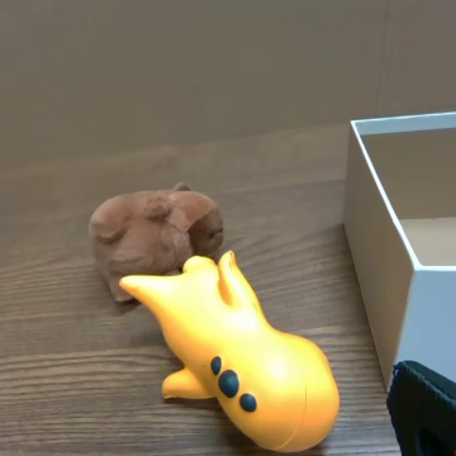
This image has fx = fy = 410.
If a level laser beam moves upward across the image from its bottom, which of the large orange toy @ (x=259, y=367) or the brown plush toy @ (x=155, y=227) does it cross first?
the large orange toy
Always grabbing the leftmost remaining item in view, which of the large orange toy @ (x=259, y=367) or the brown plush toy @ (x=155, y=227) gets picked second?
the large orange toy
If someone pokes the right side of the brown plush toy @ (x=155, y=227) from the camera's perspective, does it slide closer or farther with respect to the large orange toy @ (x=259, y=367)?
farther
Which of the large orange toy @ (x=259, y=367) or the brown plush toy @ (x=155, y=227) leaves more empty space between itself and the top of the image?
the large orange toy
